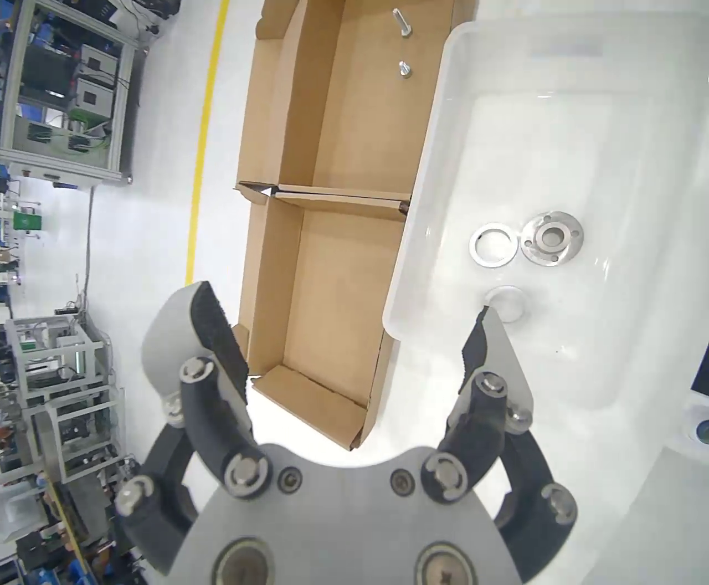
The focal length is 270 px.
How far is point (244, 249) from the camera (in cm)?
158.2
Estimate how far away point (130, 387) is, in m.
2.694
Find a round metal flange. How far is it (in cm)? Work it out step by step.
Pixel: (552, 236)
Edges: (551, 211), (551, 265)
Span in the image = 265 - 211 = 54 px
Actual span ≈ 5.7 cm
Depth = focal length · actual span / span in the image = 270 · 5.7 / 54 = 28.5 cm
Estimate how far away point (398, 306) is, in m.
0.287
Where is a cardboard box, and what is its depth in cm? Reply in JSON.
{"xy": [333, 137], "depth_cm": 40.6}
